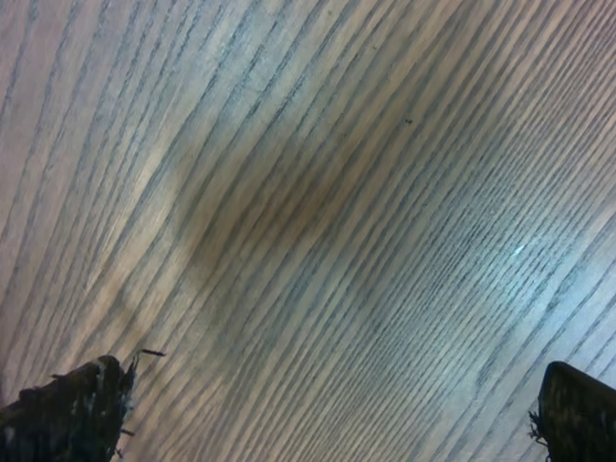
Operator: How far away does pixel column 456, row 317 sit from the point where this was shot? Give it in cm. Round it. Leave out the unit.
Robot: 17
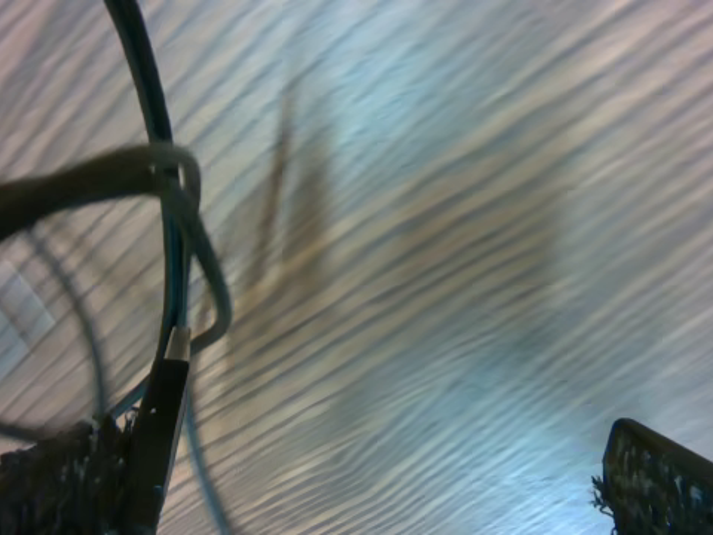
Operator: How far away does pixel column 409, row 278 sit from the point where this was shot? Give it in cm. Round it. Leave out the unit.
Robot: 17
